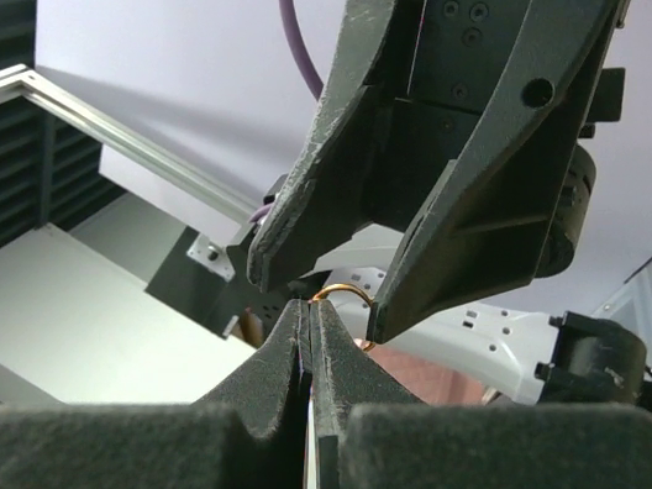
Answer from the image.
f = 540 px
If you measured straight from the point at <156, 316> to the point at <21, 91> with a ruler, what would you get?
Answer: About 2.345 m, straight-line.
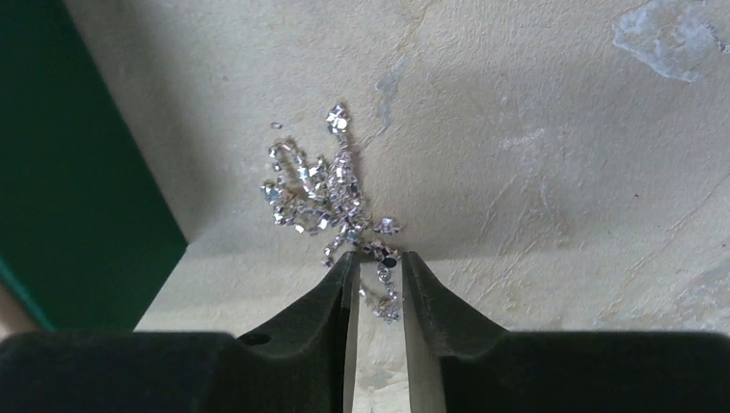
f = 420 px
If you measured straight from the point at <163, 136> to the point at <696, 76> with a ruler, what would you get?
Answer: About 0.164 m, straight-line.
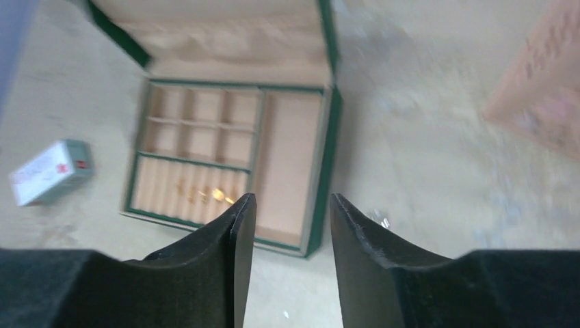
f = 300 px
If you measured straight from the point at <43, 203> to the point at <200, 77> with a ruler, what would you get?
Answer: About 0.341 m, straight-line.
